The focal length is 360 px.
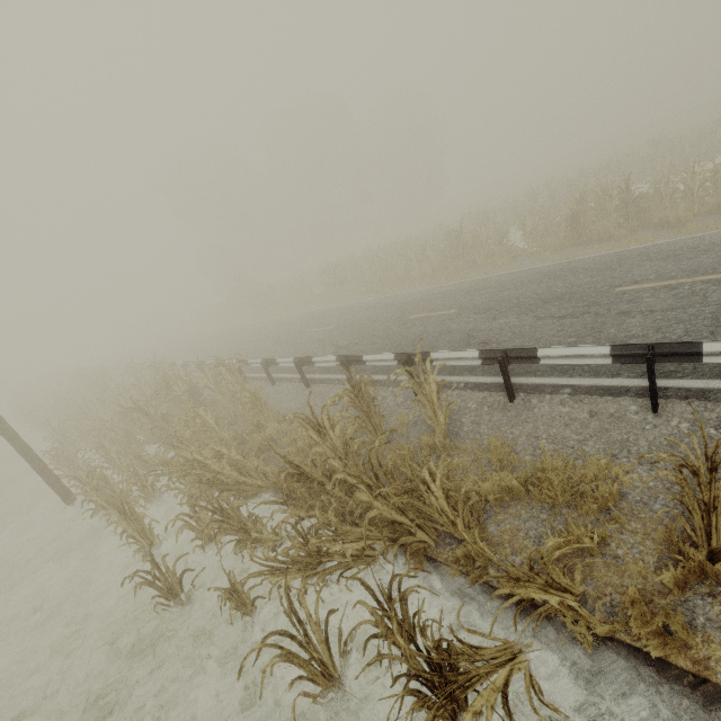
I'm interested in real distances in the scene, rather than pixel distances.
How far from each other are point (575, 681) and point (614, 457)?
247 cm

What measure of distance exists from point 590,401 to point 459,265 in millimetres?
12485

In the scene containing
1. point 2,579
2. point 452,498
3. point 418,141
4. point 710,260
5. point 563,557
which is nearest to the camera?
point 563,557

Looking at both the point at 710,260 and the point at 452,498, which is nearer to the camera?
the point at 452,498

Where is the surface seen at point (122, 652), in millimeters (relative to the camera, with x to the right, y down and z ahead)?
(-3816, 4682, 5773)

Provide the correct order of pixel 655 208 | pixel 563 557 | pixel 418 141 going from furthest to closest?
pixel 418 141 > pixel 655 208 > pixel 563 557

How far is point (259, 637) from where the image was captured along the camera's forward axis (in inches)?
201

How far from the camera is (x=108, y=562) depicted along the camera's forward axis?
26.4ft

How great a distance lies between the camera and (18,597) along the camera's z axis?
8102 millimetres

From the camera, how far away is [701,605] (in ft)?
9.83

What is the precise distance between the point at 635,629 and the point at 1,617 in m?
11.5

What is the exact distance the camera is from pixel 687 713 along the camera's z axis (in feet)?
9.00

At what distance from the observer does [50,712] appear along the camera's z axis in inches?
209

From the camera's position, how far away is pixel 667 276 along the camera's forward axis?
775cm

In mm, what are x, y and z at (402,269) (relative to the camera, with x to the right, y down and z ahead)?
(2441, -5240, 20828)

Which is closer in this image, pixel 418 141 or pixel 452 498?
pixel 452 498

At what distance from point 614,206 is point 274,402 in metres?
13.6

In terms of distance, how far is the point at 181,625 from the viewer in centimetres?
580

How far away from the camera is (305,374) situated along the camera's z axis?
11.5 meters

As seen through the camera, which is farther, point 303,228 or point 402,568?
point 303,228
